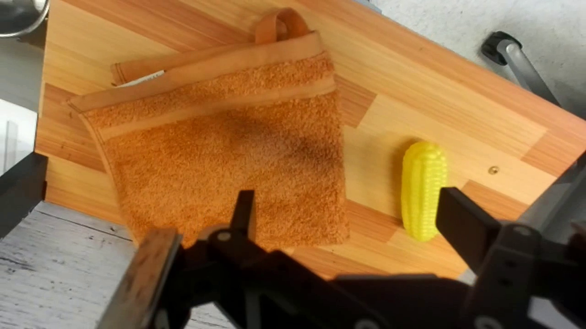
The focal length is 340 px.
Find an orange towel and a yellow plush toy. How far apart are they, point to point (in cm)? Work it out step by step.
Orange towel: at (219, 160), depth ≈ 25.0 cm
Yellow plush toy: at (422, 189), depth ≈ 26.4 cm
Offset across the image ≈ 15.8 cm
Depth offset = 26.4 − 25.0 = 1.4 cm
Straight-line distance = √(offset across the image² + depth offset²) = √(15.8² + 1.4²) = 15.9 cm
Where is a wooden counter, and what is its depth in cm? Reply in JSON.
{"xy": [425, 107], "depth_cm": 25.6}
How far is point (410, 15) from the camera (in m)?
0.79
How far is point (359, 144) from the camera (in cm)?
27.1
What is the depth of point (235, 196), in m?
0.27
